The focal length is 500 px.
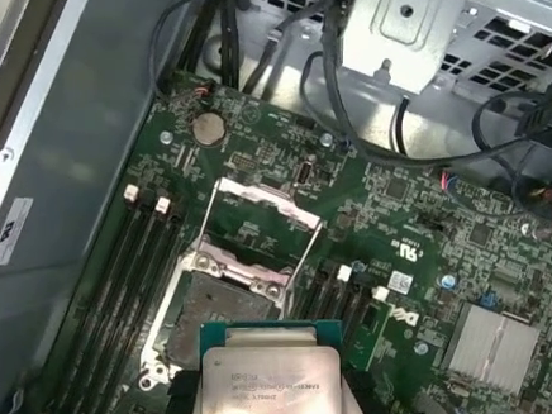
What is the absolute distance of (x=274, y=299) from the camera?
0.306 m

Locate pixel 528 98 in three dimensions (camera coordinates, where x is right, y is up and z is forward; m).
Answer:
(0.152, 0.066, 0.311)

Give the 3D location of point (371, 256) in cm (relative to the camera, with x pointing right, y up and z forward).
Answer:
(5.9, -3.0, 31.6)

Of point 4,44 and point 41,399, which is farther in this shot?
point 4,44

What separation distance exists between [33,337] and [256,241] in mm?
141

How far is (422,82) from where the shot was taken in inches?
9.38

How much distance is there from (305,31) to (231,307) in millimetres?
185

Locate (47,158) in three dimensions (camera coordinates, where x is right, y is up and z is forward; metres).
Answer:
(-0.095, 0.020, 0.203)

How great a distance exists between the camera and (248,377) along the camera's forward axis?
0.155 m

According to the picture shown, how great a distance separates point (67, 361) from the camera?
303 mm

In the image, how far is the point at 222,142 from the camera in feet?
1.032

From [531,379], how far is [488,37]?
205 millimetres

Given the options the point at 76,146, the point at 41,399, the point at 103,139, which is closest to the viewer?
the point at 76,146

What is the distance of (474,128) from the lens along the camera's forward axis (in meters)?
0.310

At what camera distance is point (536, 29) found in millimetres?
248

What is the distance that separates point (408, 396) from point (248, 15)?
26.6cm

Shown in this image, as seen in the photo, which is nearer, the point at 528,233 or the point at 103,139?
the point at 103,139

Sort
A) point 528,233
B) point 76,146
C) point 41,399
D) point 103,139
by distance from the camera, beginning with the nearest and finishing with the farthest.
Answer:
point 76,146
point 103,139
point 41,399
point 528,233

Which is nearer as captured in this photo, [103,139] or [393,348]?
[103,139]

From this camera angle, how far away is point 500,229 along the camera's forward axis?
1.049 feet

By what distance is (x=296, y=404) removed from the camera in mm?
155

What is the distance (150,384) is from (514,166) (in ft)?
0.865
